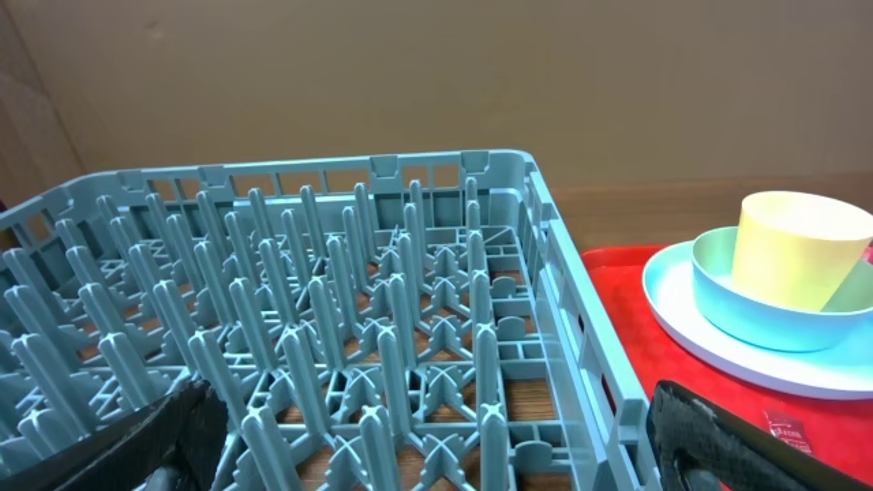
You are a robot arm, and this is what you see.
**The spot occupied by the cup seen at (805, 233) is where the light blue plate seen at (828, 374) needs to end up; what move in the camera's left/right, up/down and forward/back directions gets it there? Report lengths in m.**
left: 0.021, up: 0.094 and back: 0.007

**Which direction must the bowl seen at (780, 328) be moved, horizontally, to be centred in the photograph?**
left

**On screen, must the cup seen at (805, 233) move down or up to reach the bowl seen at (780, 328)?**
down

